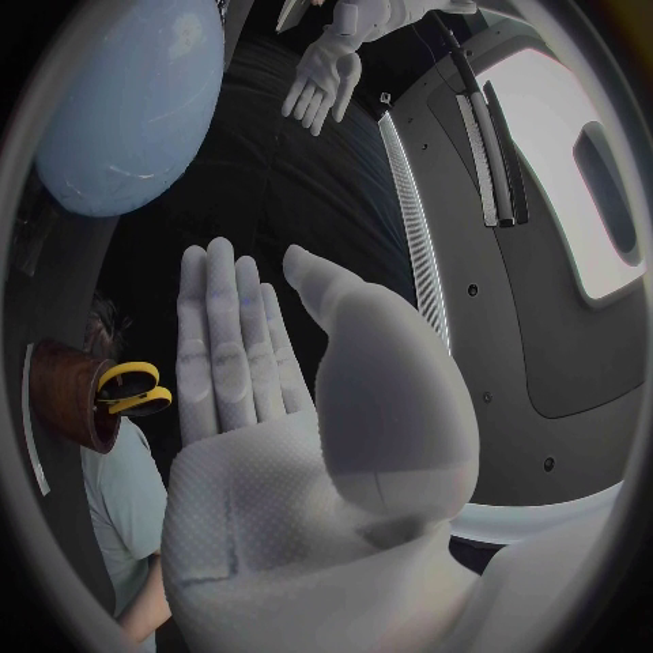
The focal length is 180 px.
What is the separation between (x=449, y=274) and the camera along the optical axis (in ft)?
3.983

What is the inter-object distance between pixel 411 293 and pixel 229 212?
1324mm

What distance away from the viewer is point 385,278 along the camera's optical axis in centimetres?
117.8

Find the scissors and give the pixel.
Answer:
(131,388)

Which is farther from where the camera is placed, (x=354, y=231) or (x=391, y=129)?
(x=391, y=129)

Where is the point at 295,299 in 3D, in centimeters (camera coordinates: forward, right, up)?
(74.5, -10.7, 8.6)

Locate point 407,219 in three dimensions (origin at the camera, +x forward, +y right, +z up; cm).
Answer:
(159.0, 85.3, 84.9)

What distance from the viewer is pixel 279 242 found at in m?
0.754

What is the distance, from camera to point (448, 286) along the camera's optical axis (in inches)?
47.78

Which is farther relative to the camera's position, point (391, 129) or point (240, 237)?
point (391, 129)

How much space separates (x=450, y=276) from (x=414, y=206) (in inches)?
29.30

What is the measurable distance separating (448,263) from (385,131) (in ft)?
6.762

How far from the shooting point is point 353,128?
5.140 feet

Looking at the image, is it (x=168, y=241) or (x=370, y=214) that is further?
(x=370, y=214)

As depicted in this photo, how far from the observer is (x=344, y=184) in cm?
115.7

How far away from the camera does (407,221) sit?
159.3cm

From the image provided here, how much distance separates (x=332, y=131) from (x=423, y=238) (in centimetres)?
113.6

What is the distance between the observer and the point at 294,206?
845 mm
